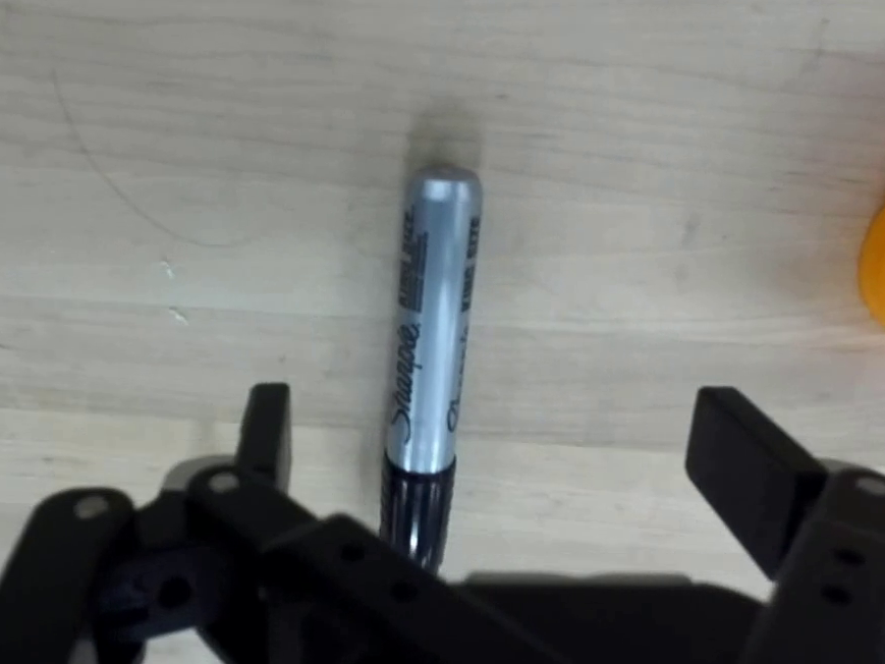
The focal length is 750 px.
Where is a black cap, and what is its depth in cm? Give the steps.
Location: (413, 493)
Edges: (381, 513), (447, 517)
Span in pixels = sqrt((447 - 381)^2 + (517 - 513)^2) = 66 px
True span ≈ 2.1 cm
Distance = focal length * true span / span in pixels = 750 * 2.1 / 66 = 23.9 cm
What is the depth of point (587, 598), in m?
0.094
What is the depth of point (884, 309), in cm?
20.2
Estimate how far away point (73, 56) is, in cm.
19.6
